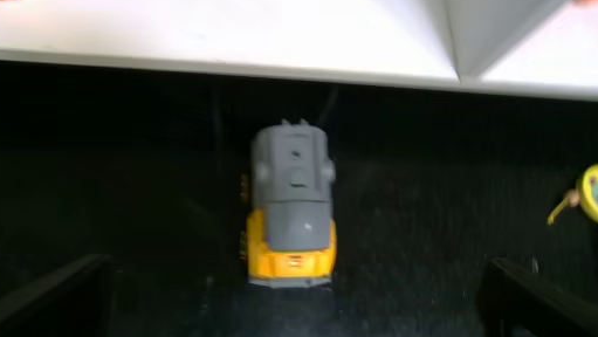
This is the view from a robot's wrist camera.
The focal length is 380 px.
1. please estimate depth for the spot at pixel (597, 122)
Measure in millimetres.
approximately 381 mm
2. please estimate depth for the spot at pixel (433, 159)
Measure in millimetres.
approximately 335 mm
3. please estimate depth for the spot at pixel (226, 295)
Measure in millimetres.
approximately 269 mm
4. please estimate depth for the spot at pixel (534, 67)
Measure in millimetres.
approximately 269 mm
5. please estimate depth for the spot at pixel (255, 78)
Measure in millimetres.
approximately 327 mm
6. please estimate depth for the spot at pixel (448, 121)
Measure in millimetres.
approximately 350 mm
